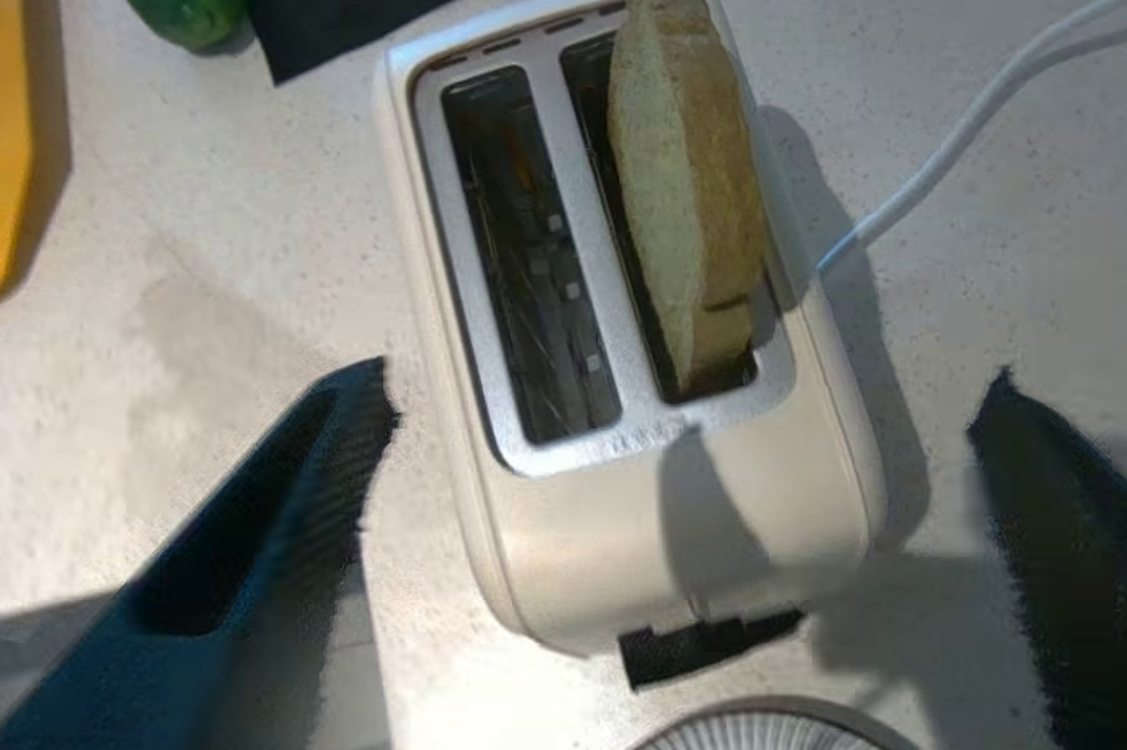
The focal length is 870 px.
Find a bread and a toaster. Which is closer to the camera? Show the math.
Bread: at (678, 119), depth ≈ 20.3 cm
Toaster: at (666, 510), depth ≈ 24.9 cm
Compare the depths: 20.3 < 24.9
Closer to the camera: bread
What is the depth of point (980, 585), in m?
0.389
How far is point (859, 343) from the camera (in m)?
0.418
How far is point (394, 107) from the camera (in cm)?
28.6
